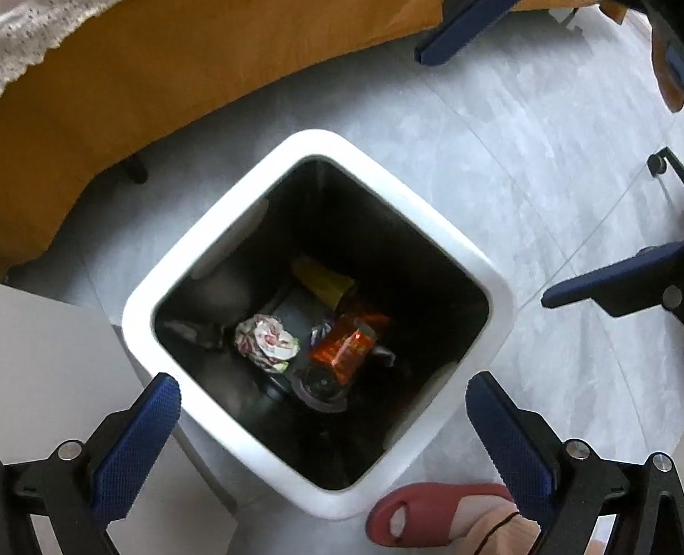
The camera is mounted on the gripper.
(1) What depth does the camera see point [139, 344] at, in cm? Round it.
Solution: 20 cm
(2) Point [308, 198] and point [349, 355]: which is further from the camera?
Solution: point [349, 355]
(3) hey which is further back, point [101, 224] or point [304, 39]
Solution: point [101, 224]
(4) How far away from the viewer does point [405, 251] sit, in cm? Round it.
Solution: 27 cm
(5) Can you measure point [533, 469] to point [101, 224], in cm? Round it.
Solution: 64 cm
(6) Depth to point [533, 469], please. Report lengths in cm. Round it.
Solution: 7 cm
